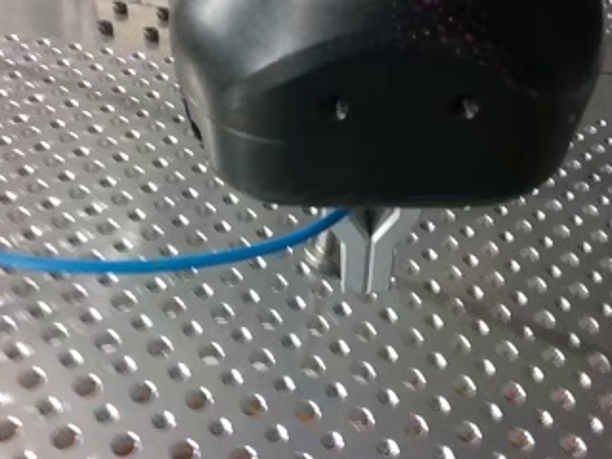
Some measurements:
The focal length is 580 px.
> Compare the depth of point (509, 278) and point (21, 111). Which is farther? Reply in plain English.
Seen from the camera, of point (509, 278) and point (21, 111) the further one is point (21, 111).
> Give the depth of point (469, 360) relative to the camera. Reply in plain English.
The distance between the lens and point (469, 360) is 23.5 centimeters.
> What's the straight distance from point (96, 23) over to point (429, 437)? Reply in plain English.
Between point (96, 23) and point (429, 437), the distance is 33.8 centimeters.
> Estimate the distance from the camera to point (429, 437). Reply in plain English.
The depth of point (429, 437) is 20.9 centimeters.
> Is point (96, 23) farther from the camera than point (396, 364), or is it the other way around? Reply in plain English.
Depth comparison of point (96, 23) and point (396, 364): the farther is point (96, 23).
> Camera distance of point (305, 270)? Reply in plain English.
The distance from the camera to point (305, 270) comes out to 26.3 centimeters.
> Checking: how far is point (469, 360) from point (509, 278)? Reply in plain English.
The segment joining point (469, 360) and point (509, 278) has a length of 5.5 centimeters.
